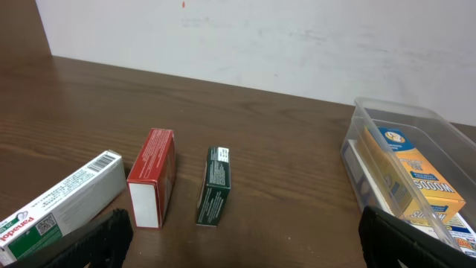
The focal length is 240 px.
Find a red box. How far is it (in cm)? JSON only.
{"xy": [151, 179], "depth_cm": 22.2}
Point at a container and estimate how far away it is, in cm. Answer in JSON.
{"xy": [447, 148], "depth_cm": 33.0}
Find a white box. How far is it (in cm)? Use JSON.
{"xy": [68, 205], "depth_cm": 22.1}
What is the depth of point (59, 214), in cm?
21.5
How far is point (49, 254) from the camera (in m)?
0.063
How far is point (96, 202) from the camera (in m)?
0.255
